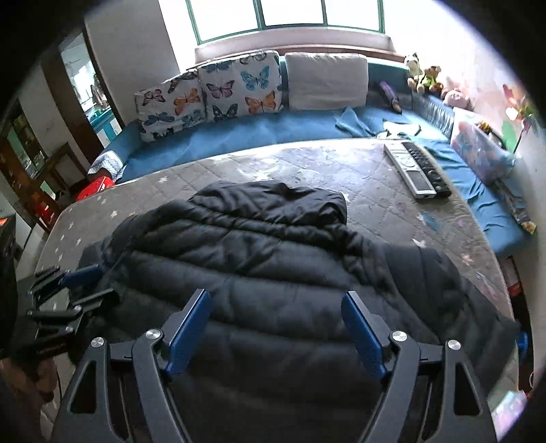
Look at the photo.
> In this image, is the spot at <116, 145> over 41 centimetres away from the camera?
Yes.
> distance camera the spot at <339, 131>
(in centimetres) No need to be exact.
It's 88 centimetres away.
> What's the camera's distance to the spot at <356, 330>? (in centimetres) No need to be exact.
The depth is 8 centimetres.
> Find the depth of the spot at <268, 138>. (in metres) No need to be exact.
About 0.93 metres from the camera.
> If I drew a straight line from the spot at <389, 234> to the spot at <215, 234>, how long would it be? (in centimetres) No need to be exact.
Roughly 19 centimetres.
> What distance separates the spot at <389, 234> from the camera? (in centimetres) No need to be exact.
22 centimetres from the camera.
